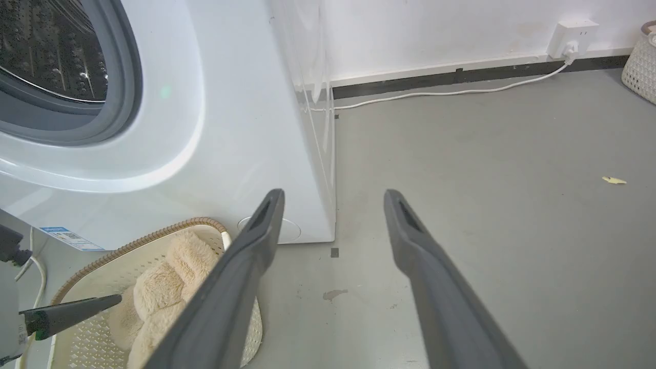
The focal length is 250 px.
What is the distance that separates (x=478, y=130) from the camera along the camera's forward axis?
25.72 inches

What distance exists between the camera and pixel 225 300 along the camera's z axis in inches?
2.42

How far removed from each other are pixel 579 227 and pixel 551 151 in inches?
7.92

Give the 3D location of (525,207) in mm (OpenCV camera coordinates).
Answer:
(410, 54, 502)

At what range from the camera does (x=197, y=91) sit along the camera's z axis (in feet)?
0.846

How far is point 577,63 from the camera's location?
72.0 cm

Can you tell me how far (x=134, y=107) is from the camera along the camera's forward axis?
0.286 meters

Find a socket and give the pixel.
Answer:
(571, 31)

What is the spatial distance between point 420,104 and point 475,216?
0.395m

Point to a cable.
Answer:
[435, 94]

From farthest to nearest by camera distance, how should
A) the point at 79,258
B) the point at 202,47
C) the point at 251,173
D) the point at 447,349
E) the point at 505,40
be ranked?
the point at 505,40, the point at 79,258, the point at 251,173, the point at 202,47, the point at 447,349

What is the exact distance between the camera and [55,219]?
1.496 feet

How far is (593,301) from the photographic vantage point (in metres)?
0.381

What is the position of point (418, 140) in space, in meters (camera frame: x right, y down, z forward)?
(0.249, -0.110, 0.668)

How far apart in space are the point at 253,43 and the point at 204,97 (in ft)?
0.258

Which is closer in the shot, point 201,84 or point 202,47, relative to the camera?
point 202,47

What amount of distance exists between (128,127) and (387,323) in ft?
1.573

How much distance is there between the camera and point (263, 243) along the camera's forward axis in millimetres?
81

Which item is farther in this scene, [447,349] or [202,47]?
[202,47]

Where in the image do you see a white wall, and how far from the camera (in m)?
(435, 31), 0.672 m
